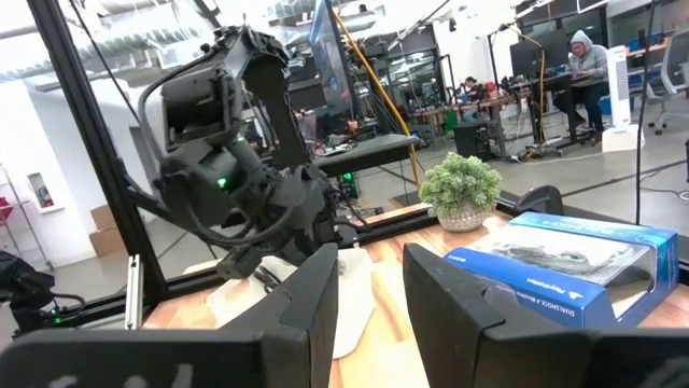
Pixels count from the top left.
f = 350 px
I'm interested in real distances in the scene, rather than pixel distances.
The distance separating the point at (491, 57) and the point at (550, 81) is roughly 1.35 metres.
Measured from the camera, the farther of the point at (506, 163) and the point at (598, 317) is the point at (506, 163).
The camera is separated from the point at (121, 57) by 3.54 metres.
